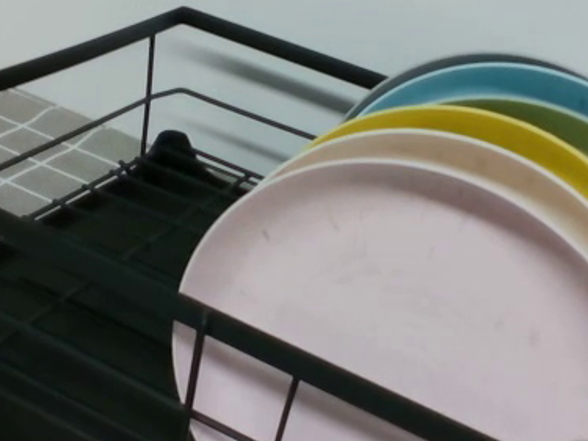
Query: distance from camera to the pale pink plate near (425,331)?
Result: Approx. 351 mm.
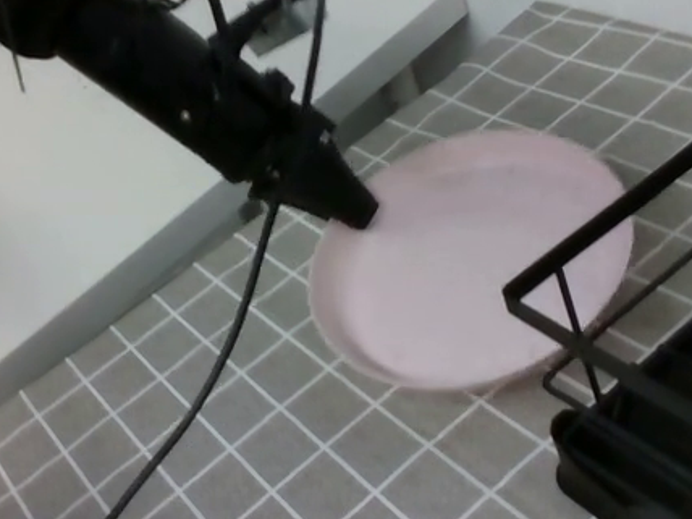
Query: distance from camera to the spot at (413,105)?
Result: Approx. 801 mm.
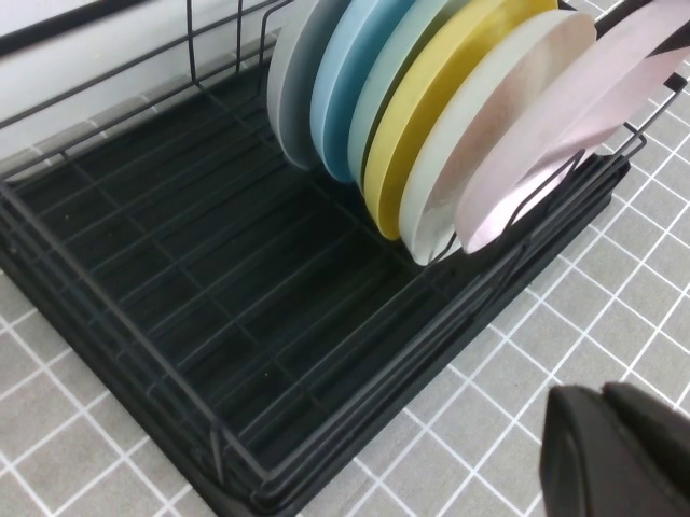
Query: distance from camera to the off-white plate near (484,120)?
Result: Approx. 353 mm.
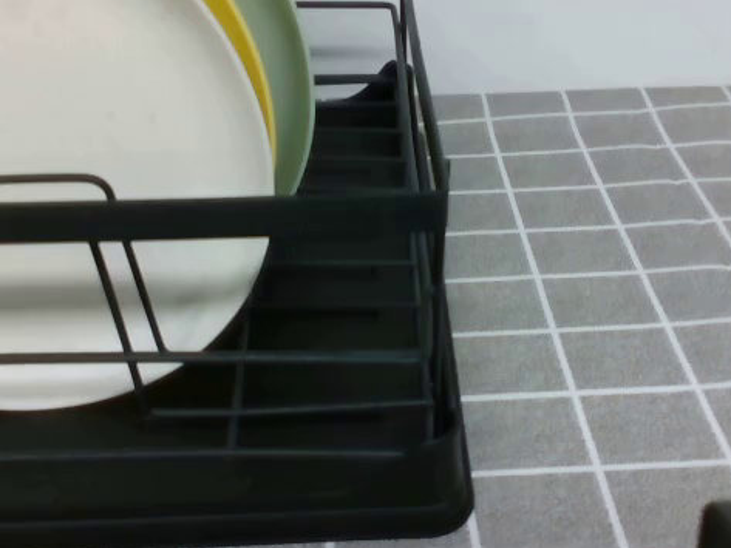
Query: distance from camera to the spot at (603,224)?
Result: Approx. 471 mm.
